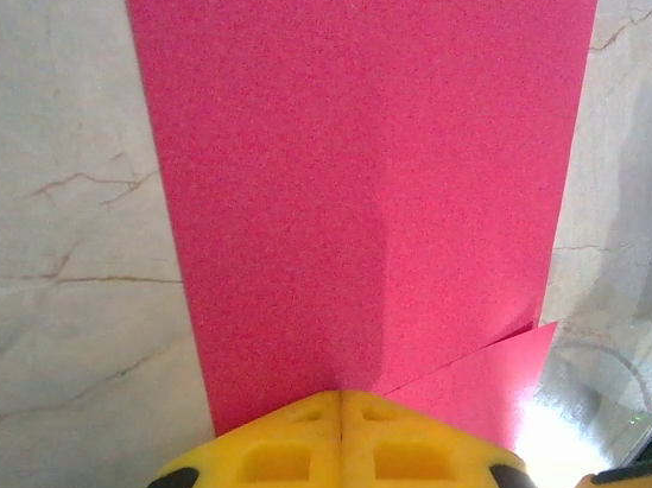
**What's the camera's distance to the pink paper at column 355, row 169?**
7.9cm

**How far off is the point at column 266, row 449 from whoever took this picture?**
7.2cm

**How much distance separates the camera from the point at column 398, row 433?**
7.2cm

